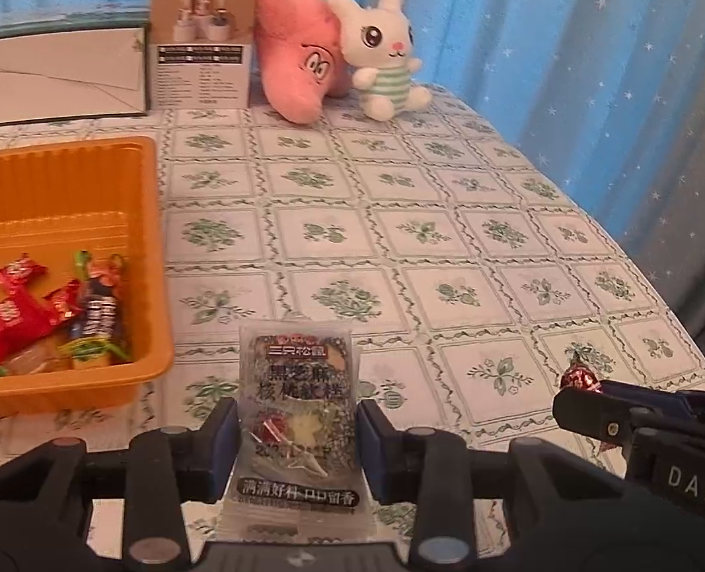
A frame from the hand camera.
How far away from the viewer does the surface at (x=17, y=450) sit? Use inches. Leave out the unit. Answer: 9.2
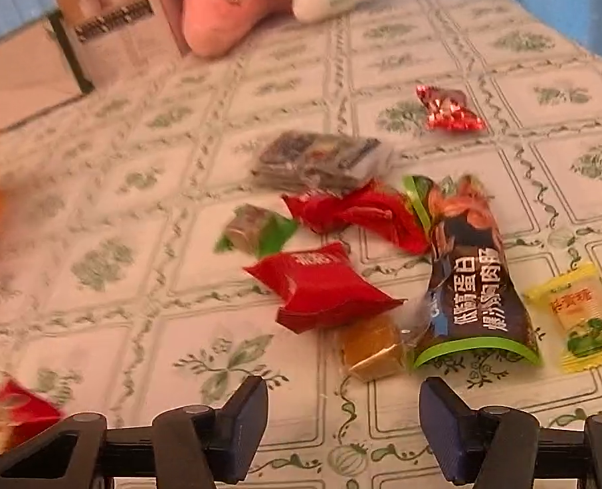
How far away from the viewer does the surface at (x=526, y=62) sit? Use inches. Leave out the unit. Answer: 12.8
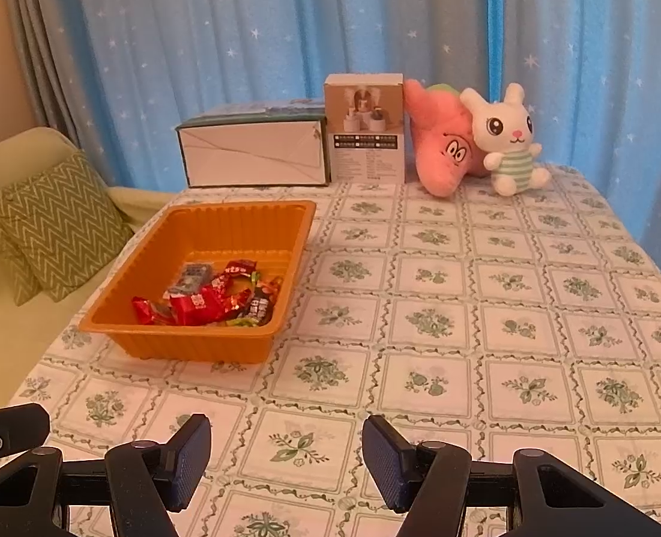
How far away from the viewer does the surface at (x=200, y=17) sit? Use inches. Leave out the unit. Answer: 41.4
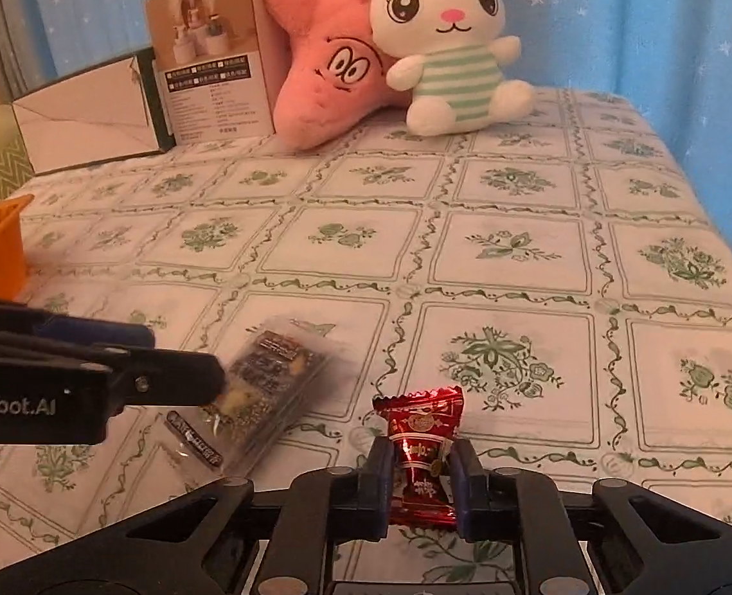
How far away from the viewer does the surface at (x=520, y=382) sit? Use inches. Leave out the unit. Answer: 7.6
